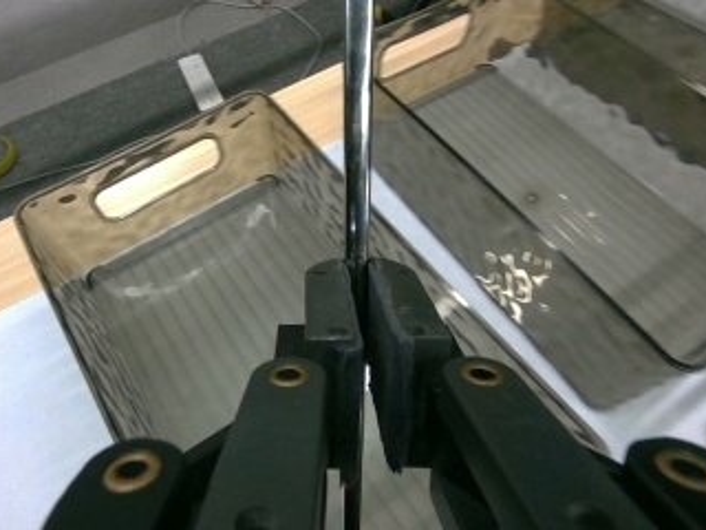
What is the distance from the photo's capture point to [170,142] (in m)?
0.269

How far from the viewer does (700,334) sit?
291mm

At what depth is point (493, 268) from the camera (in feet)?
0.926

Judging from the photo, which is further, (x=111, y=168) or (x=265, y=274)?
(x=265, y=274)

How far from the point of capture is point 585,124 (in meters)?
0.366

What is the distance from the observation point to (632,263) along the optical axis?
0.315m

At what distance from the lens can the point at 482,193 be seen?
0.255 m

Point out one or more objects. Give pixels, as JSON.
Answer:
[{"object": "metal chopstick", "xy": [356, 144]}]

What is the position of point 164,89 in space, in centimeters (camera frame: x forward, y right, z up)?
(141.8, -57.6, 53.6)

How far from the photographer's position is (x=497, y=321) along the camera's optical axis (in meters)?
0.294

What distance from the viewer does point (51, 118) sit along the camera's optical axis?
4.442 feet

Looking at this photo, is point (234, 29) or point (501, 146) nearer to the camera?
point (501, 146)

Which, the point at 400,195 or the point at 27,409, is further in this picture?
the point at 400,195

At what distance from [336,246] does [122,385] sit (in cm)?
15.2

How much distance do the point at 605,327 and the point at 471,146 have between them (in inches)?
7.24

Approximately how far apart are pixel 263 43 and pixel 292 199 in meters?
1.401

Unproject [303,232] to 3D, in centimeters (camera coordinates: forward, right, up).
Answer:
(32.1, -3.4, 2.1)

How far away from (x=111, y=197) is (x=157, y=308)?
73mm
